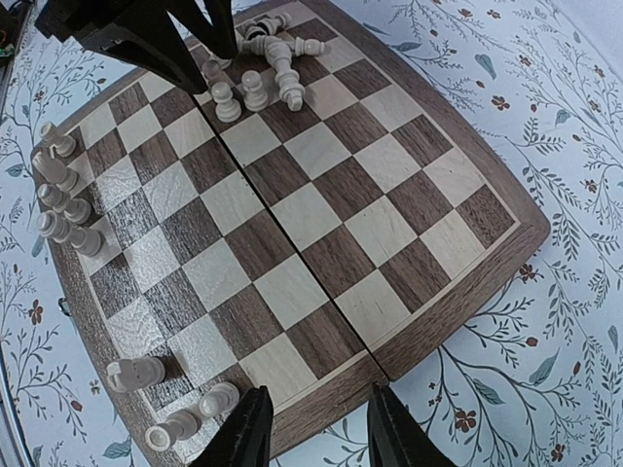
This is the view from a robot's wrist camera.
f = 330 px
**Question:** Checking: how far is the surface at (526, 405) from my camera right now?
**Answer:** Roughly 167 mm.

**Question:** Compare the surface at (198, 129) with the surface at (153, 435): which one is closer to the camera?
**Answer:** The surface at (153, 435).

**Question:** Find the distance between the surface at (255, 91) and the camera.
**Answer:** Roughly 190 mm.

